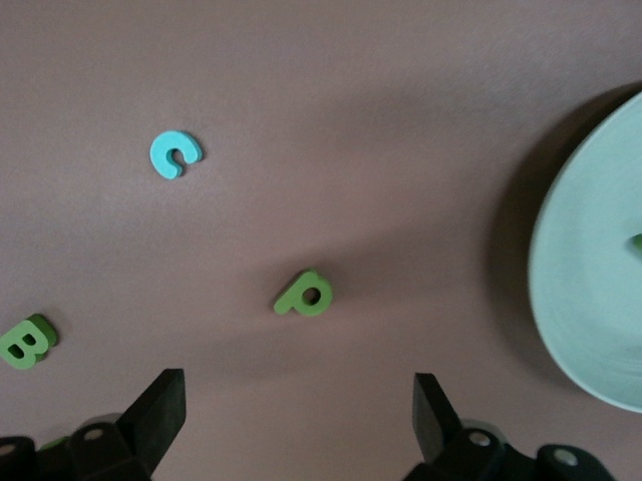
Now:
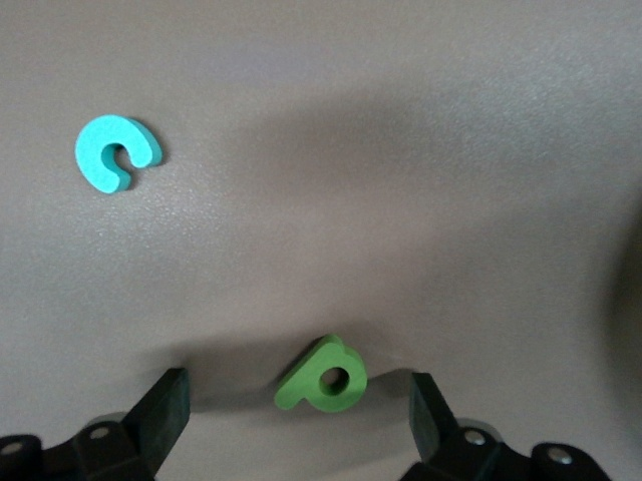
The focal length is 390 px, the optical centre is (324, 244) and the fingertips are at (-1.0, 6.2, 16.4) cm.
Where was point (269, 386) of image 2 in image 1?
[270, 300]
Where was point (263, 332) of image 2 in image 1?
[266, 266]
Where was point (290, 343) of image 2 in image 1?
[283, 273]
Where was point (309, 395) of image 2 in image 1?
[296, 305]
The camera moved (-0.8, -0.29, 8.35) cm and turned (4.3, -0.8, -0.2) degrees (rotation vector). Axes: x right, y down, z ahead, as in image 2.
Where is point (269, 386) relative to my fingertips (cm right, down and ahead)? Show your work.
Same point in image 1: (270, 300)
Lens distortion: small
Corrected for the turn = (270, 300) rotated by (-4.3, 0.8, 0.2) degrees = (275, 330)
Parallax in y = 330 - 386 = -56 px
Pixels from centre = 330 - 244 = 86 px
Depth = (focal length · move down - pixels from centre · move ahead) / parallax = (390 · (-0.29) - 86 · 8.35) / (-56) = (-113.1 - 718.1) / (-56) = -831.2 / (-56) = 14.8 cm
Right of the camera = (x - centre x) · depth / focal length = (269 - 324) · 14.8 / 390 = -2.1 cm
Down from the camera = (y - centre y) · depth / focal length = (386 - 244) · 14.8 / 390 = 5.4 cm
From the fingertips = (right, down, depth) - fingertips = (-2.1, 5.4, 14.8) - (-1.0, 6.2, 16.4) = (-1.1, -0.8, -1.6) cm
Between the fingers? yes
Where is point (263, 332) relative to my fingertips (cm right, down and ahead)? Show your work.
Same point in image 1: (266, 266)
Lens distortion: small
Corrected for the turn = (266, 266) rotated by (-4.3, 0.8, 0.2) degrees = (271, 295)
Parallax in y = 295 - 332 = -37 px
Pixels from centre = 295 - 244 = 51 px
Depth = (focal length · move down - pixels from centre · move ahead) / parallax = (390 · (-0.29) - 51 · 8.35) / (-37) = (-113.1 - 425.85) / (-37) = -538.95 / (-37) = 14.6 cm
Right of the camera = (x - centre x) · depth / focal length = (263 - 324) · 14.6 / 390 = -2.3 cm
Down from the camera = (y - centre y) · depth / focal length = (332 - 244) · 14.6 / 390 = 3.3 cm
From the fingertips = (right, down, depth) - fingertips = (-2.3, 3.3, 14.6) - (-1.0, 6.2, 16.4) = (-1.3, -2.9, -1.8) cm
Between the fingers? no
